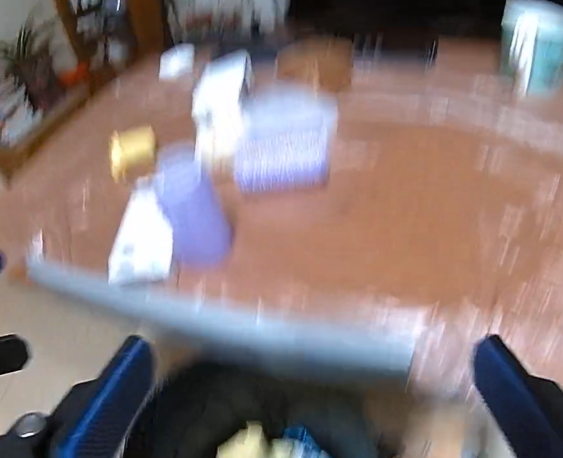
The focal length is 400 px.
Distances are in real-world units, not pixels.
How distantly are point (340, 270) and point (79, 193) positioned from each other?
291 mm

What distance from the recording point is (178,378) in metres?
0.372

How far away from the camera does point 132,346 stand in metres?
0.101

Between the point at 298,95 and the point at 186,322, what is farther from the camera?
the point at 298,95

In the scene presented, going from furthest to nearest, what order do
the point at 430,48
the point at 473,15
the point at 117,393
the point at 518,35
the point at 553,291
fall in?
the point at 473,15, the point at 430,48, the point at 518,35, the point at 553,291, the point at 117,393

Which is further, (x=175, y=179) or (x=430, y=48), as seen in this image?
(x=430, y=48)

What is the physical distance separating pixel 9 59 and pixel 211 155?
1.811 m

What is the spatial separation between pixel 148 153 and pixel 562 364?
0.389m

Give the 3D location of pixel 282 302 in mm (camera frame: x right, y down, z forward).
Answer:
(0, 46, 243)

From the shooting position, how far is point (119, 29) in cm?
172.3

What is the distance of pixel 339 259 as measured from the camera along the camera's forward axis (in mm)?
258

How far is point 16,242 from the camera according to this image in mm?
349

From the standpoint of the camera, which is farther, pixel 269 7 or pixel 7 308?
pixel 269 7

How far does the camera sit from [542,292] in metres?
0.205

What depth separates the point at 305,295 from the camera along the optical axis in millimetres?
244

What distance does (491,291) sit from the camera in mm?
215

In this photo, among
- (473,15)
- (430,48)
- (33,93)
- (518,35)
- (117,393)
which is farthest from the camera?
(33,93)

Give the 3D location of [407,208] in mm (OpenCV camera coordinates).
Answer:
(91, -15, 278)

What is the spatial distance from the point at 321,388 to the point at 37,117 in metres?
1.750

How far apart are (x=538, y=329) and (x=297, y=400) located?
30.0cm

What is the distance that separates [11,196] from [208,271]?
337 mm

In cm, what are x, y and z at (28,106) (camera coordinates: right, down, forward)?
(-115.1, -54.5, 146.1)

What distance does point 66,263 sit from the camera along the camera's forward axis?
0.308 m
